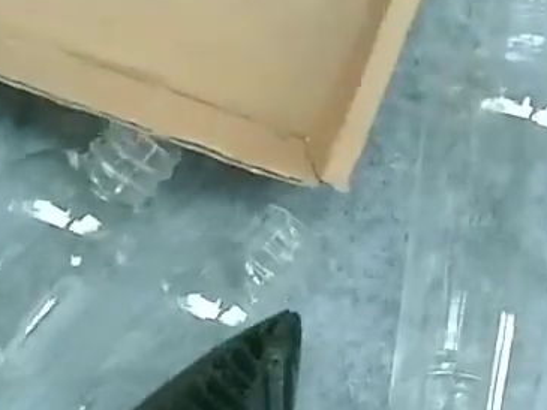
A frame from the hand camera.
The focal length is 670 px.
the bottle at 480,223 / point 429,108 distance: 36 millimetres.
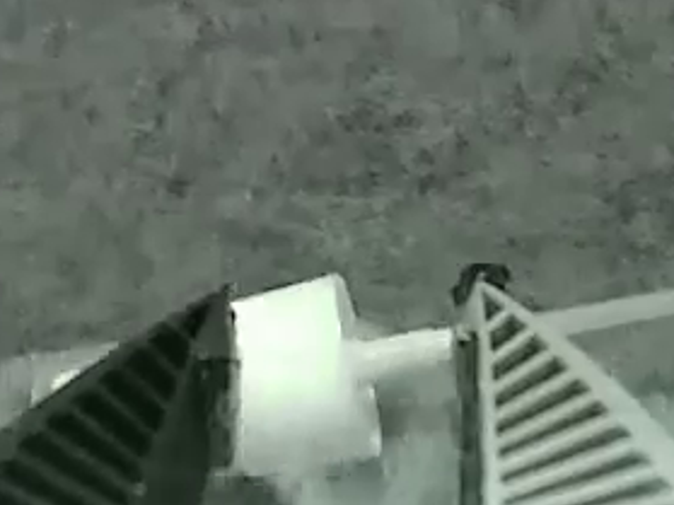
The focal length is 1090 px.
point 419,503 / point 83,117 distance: 91 millimetres.
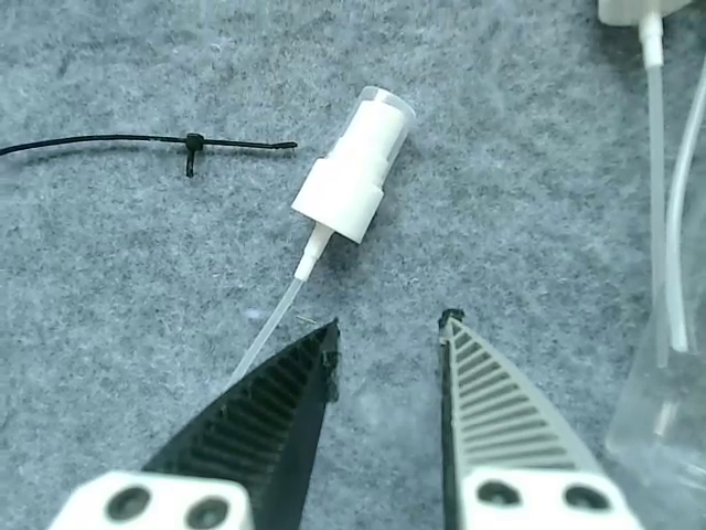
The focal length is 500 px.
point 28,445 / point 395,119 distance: 175 millimetres.
